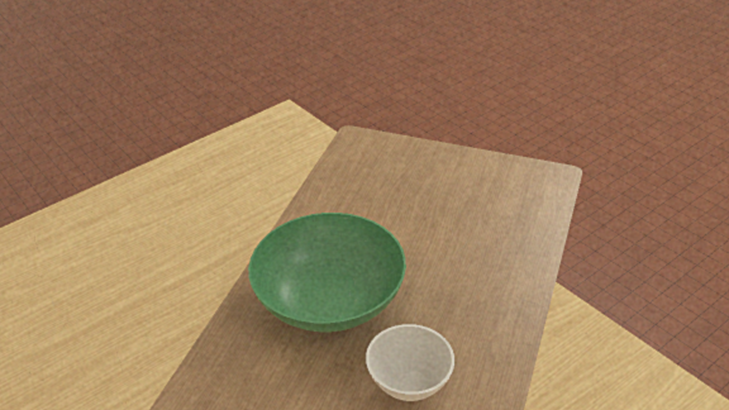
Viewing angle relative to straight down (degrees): 50
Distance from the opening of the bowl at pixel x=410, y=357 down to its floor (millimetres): 47
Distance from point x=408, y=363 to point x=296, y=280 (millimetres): 199
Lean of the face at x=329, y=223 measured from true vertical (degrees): 20
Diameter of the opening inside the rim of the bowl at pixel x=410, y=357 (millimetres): 90
